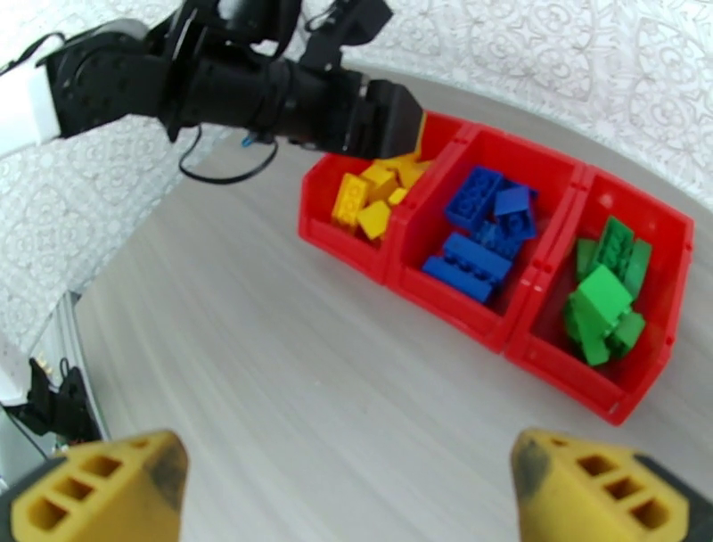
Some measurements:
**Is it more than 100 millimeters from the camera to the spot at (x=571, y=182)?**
yes

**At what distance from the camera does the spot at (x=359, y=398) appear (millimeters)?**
318

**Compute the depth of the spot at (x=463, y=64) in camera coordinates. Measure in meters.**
0.483

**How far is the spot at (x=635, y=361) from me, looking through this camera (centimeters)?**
22.4

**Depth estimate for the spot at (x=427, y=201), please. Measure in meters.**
0.305

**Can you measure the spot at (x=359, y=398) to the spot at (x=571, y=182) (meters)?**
0.263

